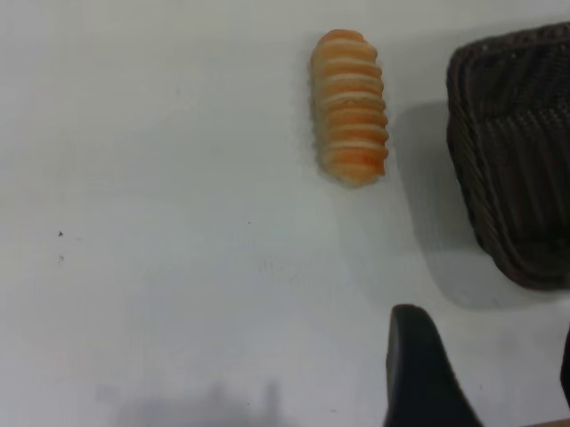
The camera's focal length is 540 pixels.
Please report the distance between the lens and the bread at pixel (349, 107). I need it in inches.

about 18.5 inches

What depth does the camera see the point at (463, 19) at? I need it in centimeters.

about 57.0 centimeters

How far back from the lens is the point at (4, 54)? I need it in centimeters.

about 49.0 centimeters

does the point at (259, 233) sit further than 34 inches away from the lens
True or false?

false

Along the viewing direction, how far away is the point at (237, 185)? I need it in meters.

about 0.481 meters

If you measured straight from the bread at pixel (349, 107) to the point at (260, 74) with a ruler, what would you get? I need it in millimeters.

about 101 millimeters

